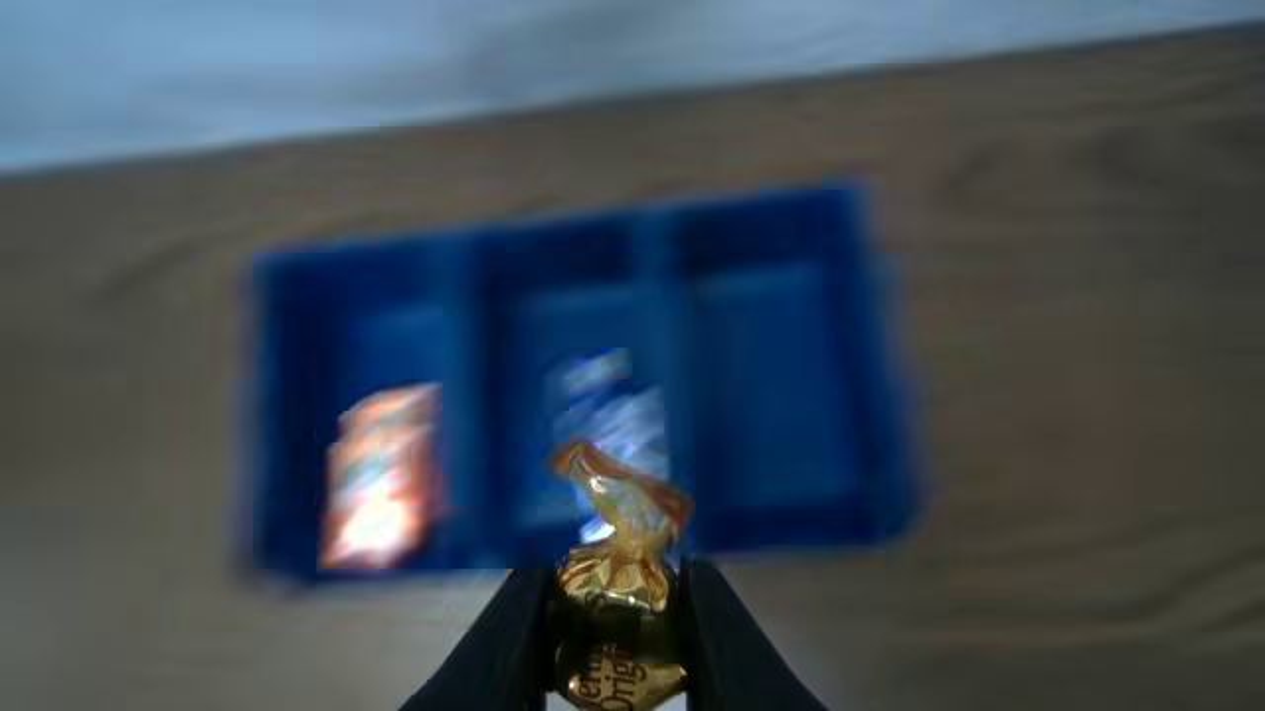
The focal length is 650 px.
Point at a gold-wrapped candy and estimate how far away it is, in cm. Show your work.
Position in the image: (617, 660)
Edges: (558, 576), (674, 576)
Size in pixels = 674 - 558 = 116 px
Physical size: about 1.5 cm
Distance from the camera = focal length * physical size / size in pixels = 650 * 1.5 / 116 = 8.4 cm
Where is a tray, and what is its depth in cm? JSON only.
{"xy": [722, 285], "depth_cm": 38.1}
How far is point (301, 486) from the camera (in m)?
0.33
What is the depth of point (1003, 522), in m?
0.34
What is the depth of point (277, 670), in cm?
34.9
